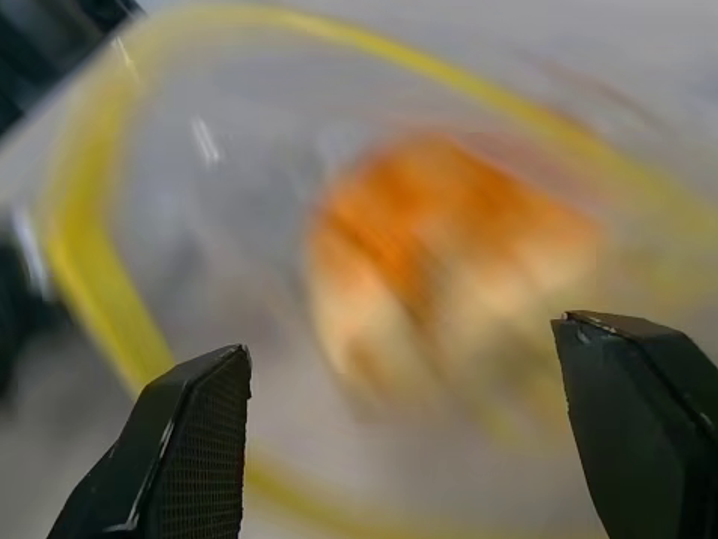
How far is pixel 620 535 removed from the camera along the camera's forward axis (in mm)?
74

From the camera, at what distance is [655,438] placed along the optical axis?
0.219 feet

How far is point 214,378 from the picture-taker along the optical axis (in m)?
0.083

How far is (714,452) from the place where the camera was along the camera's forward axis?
6.1cm

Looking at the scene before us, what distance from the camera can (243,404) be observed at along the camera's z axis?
0.316 feet

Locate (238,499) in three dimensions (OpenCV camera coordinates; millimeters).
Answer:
(-18, 35, 88)

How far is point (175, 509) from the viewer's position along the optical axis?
2.54 inches

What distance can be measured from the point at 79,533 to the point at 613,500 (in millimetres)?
64

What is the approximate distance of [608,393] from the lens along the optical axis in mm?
78

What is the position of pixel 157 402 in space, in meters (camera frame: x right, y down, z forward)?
(-0.026, 0.017, 0.074)

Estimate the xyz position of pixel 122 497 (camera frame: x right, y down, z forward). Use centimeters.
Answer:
(-2.5, 2.4, 6.0)

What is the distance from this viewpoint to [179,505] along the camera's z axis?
6.6cm

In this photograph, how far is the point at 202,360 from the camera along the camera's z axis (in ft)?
0.304
